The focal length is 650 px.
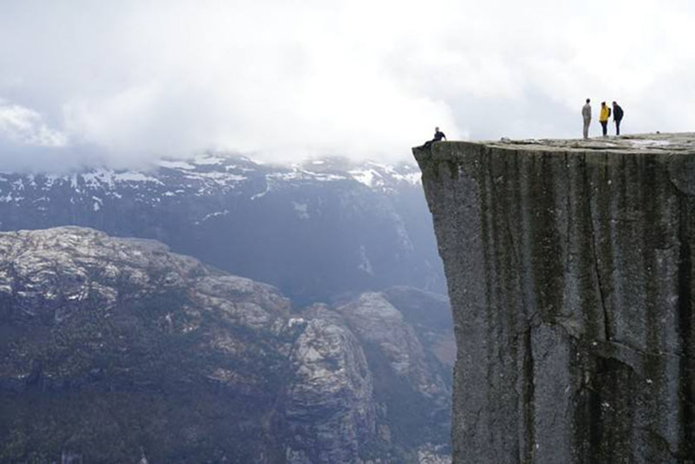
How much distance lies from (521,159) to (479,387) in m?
5.53

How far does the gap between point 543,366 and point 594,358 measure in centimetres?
115

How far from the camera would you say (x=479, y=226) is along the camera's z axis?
1517 cm

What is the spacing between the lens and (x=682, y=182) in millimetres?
12656

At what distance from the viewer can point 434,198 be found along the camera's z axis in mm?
15977

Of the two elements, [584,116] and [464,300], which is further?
[584,116]

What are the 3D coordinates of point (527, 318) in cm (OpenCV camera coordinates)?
(407, 195, 1471)

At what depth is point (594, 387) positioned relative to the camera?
13977 mm

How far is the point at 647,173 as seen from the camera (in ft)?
42.6

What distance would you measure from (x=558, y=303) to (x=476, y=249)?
7.22 ft

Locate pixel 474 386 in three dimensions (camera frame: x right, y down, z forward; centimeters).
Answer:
(306, 374, 1580)

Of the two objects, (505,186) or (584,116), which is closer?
(505,186)

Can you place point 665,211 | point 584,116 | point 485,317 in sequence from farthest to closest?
point 584,116, point 485,317, point 665,211

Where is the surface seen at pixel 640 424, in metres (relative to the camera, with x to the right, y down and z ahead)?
(6.08, 3.99, 13.55)

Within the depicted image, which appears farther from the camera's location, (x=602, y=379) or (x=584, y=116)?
(x=584, y=116)

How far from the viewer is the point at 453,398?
16.4 m

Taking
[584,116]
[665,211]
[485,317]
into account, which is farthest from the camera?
[584,116]

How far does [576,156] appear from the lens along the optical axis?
45.3 feet

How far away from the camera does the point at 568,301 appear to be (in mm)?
14109

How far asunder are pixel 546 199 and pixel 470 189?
1.83 meters

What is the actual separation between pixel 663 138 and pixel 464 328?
781 centimetres

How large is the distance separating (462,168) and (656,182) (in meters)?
4.19

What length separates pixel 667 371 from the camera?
13.2 m
